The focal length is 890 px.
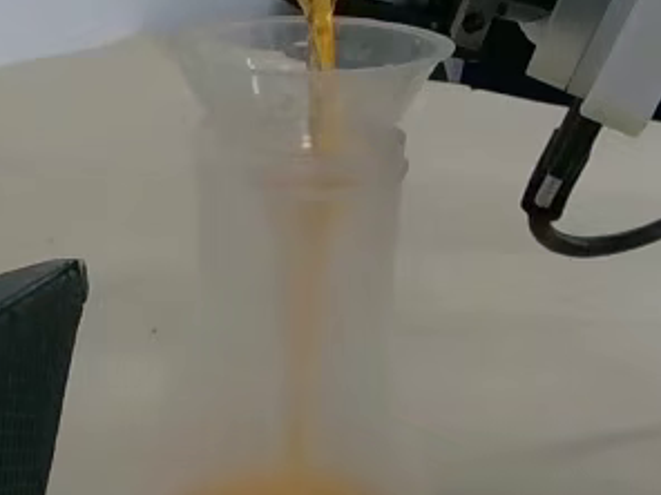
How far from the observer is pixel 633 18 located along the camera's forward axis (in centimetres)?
18.7

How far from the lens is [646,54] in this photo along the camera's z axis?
19.1 centimetres

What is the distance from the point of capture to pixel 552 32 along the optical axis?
0.20 metres

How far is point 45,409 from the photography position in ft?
0.28

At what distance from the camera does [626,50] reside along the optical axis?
0.624 ft

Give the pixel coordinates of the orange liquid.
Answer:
(315, 36)

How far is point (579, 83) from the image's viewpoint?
0.20m

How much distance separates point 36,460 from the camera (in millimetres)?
83

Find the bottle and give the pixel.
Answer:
[289, 435]

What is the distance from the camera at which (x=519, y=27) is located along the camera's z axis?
0.673ft
